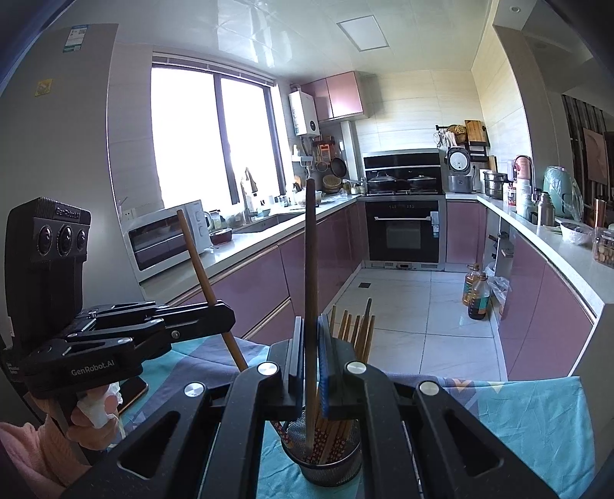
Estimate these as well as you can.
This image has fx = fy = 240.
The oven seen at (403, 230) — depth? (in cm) 215.3 cm.
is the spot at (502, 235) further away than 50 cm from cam Yes.
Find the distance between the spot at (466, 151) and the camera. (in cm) 179.4 cm.
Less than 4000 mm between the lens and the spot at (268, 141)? Yes.
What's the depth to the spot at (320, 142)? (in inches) 98.8 in.
